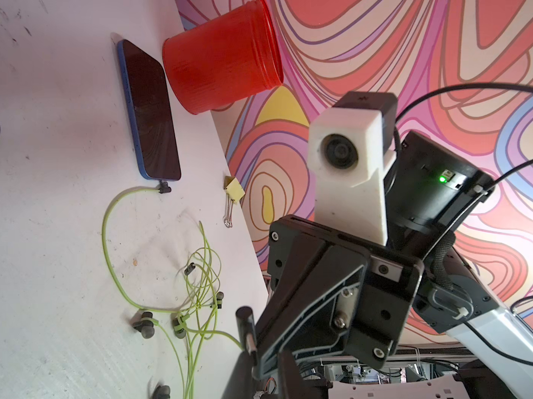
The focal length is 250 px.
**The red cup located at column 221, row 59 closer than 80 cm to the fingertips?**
Yes.

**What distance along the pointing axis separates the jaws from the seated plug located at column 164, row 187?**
About 23.8 cm.

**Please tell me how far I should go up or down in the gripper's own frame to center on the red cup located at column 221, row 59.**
11.9 cm up.

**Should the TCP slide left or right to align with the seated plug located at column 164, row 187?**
Left.

